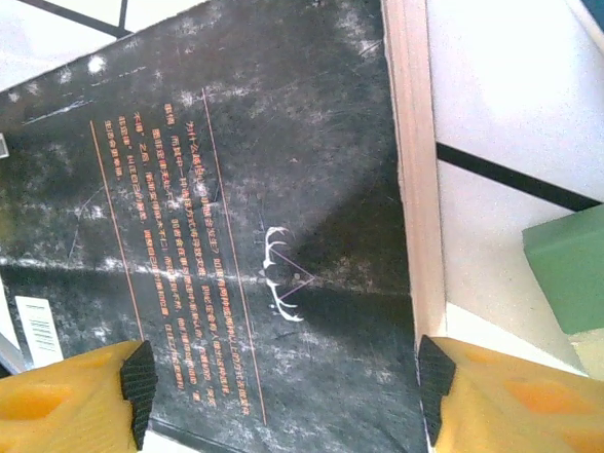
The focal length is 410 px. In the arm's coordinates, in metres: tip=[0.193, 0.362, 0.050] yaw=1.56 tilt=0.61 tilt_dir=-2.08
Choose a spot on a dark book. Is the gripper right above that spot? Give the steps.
Dark book: pixel (194, 198)
Going straight down, the gripper lands at: (327, 320)
Gap right in the picture ≈ -0.043 m
Gap up in the picture ≈ 0.033 m
Picture right, in the arm's axes = (cos(yaw), sin(yaw)) = (cos(1.56), sin(1.56)) = (0.011, 1.000)
Picture up, in the arm's axes = (-sin(yaw), cos(yaw)) = (-1.000, 0.011)
Move = gap right × picture right + gap up × picture up = -0.043 × (0.011, 1.000) + 0.033 × (-1.000, 0.011) = (-0.033, -0.043) m
Goal = tip + move = (0.193, 0.362) + (-0.033, -0.043) = (0.160, 0.319) m
Length of the move = √((-0.033)² + (-0.043)²) = 0.054 m
Lined up (within 0.02 m)? 0.054 ≥ 0.02, so no
